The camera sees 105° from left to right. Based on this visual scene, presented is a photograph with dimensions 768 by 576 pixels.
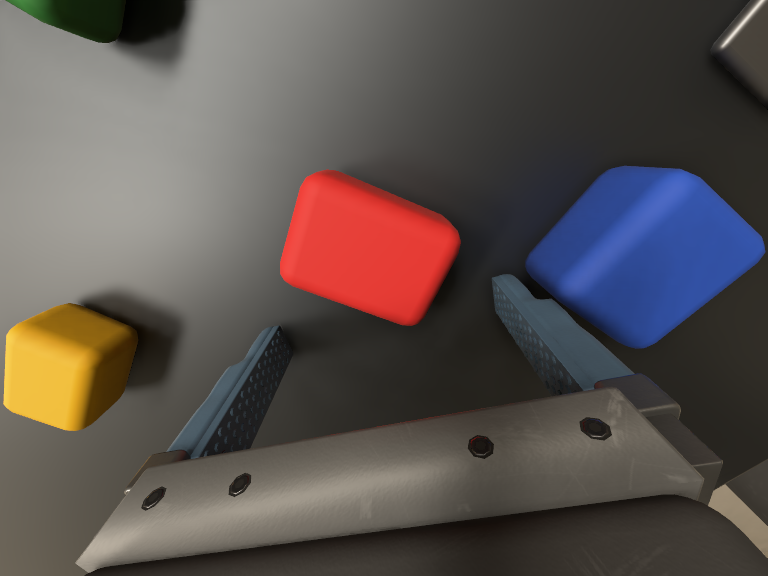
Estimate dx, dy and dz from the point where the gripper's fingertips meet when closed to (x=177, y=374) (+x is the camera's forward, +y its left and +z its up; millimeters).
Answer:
(18, 122, -35)

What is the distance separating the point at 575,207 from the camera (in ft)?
0.40

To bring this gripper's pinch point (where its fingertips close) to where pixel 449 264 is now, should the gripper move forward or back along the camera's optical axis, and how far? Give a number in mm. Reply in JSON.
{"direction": "back", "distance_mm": 46}

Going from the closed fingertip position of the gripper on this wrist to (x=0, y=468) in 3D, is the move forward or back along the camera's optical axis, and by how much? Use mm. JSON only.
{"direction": "forward", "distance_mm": 58}

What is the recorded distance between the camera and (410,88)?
0.366 ft

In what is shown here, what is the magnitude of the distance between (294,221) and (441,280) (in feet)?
0.19

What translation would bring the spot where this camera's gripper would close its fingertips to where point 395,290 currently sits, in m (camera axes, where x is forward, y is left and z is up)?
(-0.044, -0.003, 0.015)

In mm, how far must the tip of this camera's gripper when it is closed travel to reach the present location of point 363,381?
45

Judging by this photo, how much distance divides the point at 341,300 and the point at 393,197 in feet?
0.14

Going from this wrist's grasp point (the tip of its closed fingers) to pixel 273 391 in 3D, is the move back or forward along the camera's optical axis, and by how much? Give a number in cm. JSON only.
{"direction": "back", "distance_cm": 1.8}

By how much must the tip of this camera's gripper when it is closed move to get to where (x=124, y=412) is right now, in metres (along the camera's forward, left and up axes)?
(0.032, 0.166, -0.063)

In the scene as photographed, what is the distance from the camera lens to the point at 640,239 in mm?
94

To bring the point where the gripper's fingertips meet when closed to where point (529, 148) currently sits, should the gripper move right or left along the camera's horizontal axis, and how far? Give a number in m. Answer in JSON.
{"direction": "right", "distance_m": 0.058}

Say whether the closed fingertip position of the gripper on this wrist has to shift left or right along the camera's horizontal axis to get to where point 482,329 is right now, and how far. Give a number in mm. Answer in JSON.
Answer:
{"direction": "right", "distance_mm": 52}

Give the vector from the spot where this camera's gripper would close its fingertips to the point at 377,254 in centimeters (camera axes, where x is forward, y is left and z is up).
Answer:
(-5.0, 0.3, 2.8)

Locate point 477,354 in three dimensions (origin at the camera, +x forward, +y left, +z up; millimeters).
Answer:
(163, -52, -37)

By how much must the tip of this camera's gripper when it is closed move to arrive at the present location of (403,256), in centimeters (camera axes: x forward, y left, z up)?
(-5.0, -0.6, 2.7)

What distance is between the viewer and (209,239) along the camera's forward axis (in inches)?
5.41

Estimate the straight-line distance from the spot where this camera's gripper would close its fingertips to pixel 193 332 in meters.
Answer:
0.10

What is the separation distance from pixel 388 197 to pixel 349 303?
0.138 ft
